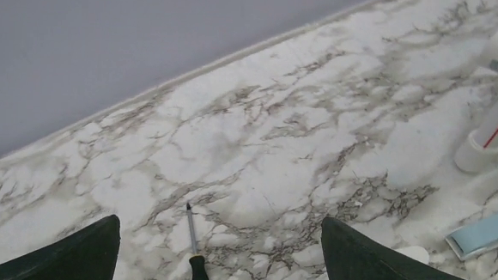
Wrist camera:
Prompt: Determine whether the marble is positioned to the right of the gripper in the frame. Yes or no?
Response: yes

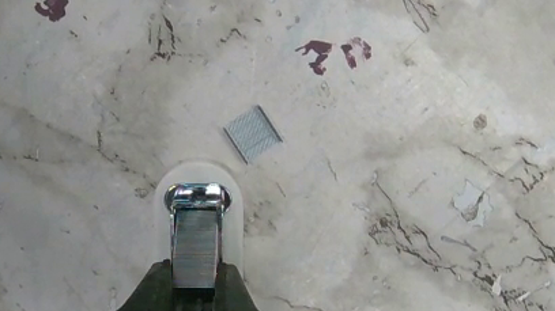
Prompt: Determine whether the marble is positioned to the right of the gripper in the frame. Yes or no?
Response: no

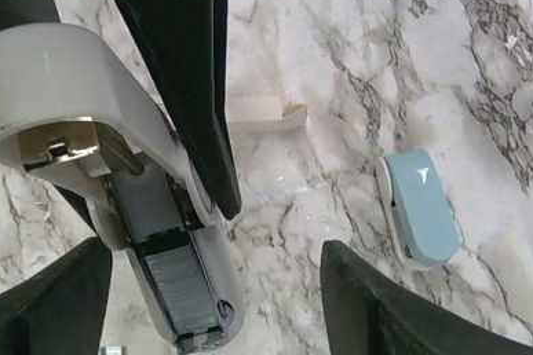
Prompt: Determine whether the marble is positioned to the right of the gripper in the frame. Yes or no?
Response: yes

